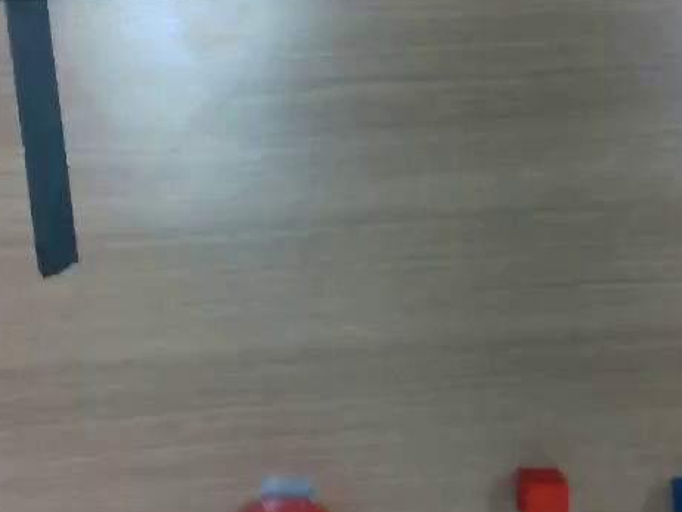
How far is the spot at [198, 83] to the spot at [614, 464], in centimeters?
Answer: 33.9 cm
How far is the spot at [95, 450] to the spot at [210, 446], in centimeters?
Answer: 6.8 cm
How far is the spot at [8, 381] to the spot at [368, 62], in centimeters?
Answer: 28.2 cm
Checking: how far is the spot at [198, 83] from my camera right now, in centimeters?
Answer: 51.8 cm
What is the depth value of the spot at [8, 381], in centimeters?
Answer: 54.0 cm
Range to the spot at [210, 446], in centimeters?
Answer: 54.8 cm
How far does the spot at [95, 450] lie from the point of view of this shot, in centimeters?
Answer: 54.7 cm
